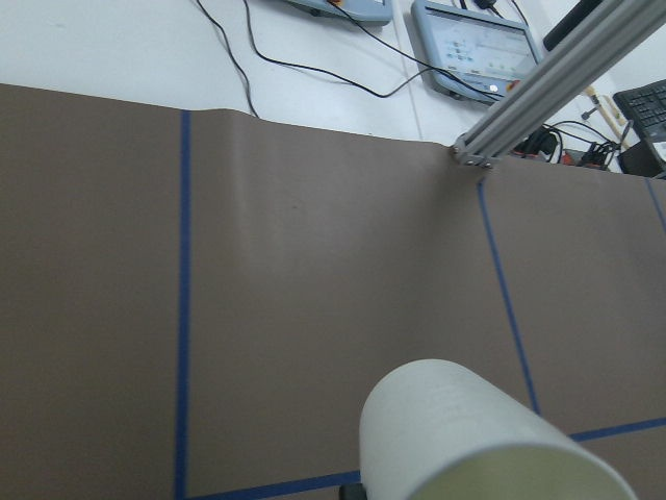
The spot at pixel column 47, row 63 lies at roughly 61 centimetres from the camera.
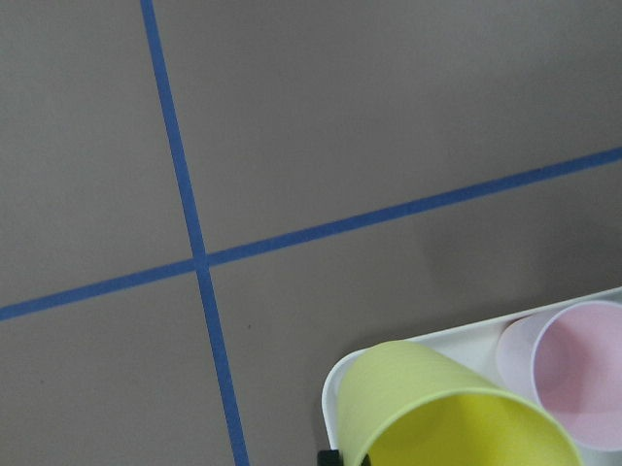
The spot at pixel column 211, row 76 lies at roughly 37 centimetres from the camera.
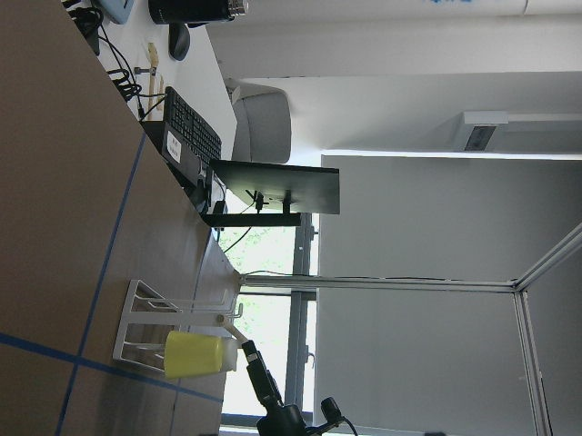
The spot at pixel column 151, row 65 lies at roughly 100 centimetres from the camera.
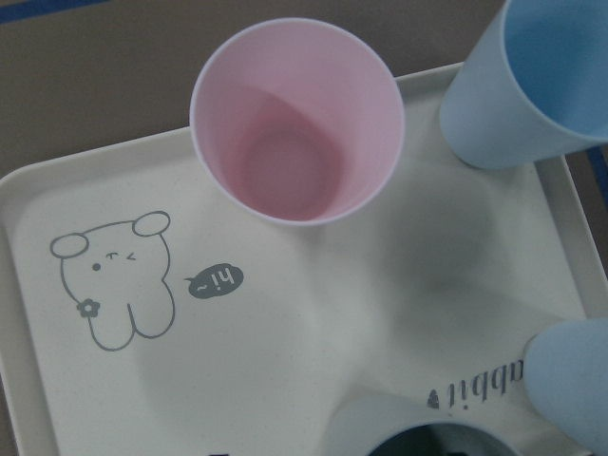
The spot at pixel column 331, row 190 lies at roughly 23 centimetres from the camera.
